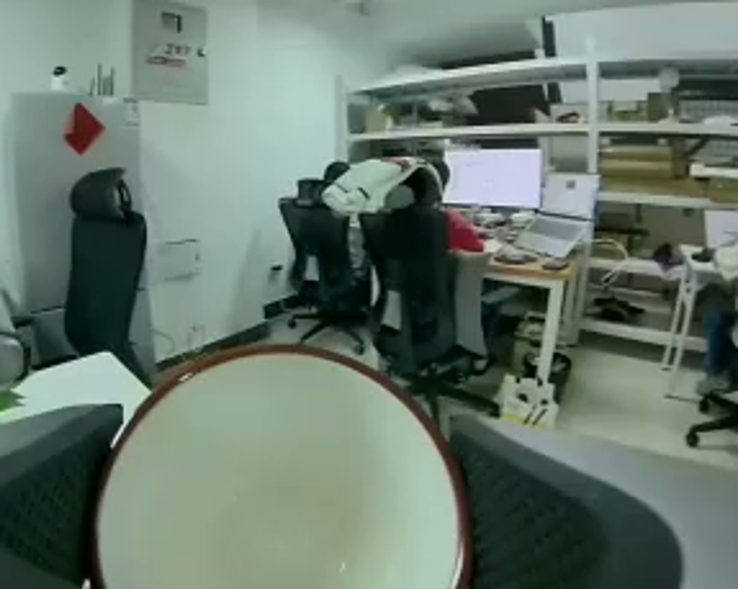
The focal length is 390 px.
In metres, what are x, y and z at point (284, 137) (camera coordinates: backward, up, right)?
(-2.523, 1.099, -0.577)

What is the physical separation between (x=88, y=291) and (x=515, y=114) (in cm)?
431.4

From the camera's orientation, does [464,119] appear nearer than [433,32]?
No

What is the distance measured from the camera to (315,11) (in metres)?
2.54

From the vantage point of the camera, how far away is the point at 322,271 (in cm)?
231.7

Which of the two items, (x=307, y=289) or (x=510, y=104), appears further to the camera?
(x=510, y=104)

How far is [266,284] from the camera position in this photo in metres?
2.58

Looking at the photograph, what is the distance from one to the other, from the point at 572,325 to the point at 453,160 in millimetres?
1272

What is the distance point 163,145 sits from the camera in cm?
168.6

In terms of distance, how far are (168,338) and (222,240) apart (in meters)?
0.65

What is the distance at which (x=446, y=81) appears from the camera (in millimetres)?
2596

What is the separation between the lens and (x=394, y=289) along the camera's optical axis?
5.315 ft

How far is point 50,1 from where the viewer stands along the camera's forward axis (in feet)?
3.64

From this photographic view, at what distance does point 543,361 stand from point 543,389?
0.398 feet

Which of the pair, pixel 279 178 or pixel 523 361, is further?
pixel 279 178

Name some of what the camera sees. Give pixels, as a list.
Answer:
- cup (279,538)

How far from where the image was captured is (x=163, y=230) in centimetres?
180.4

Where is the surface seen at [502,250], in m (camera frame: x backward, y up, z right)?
(-1.899, 0.200, 0.657)
